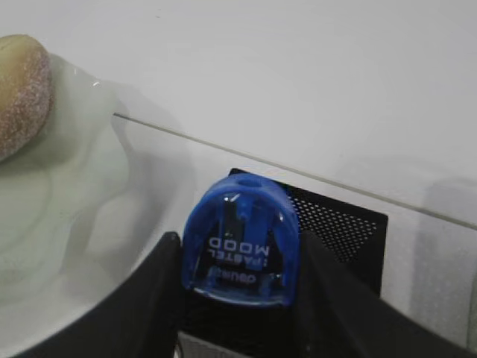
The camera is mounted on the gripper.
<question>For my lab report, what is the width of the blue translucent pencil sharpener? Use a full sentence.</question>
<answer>The width across the blue translucent pencil sharpener works out to 3.4 cm.</answer>
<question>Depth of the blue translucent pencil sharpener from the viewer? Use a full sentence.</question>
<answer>Seen from the camera, the blue translucent pencil sharpener lies at a depth of 10.6 cm.</answer>
